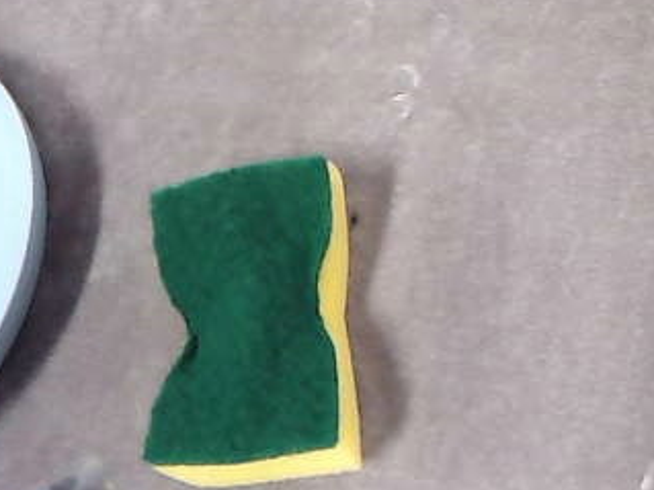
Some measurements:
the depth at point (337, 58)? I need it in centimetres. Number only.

36.0

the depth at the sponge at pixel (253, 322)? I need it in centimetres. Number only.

28.8

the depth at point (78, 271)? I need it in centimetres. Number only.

37.3

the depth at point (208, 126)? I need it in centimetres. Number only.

37.3

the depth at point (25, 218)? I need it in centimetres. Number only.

35.6

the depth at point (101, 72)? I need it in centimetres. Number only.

40.6

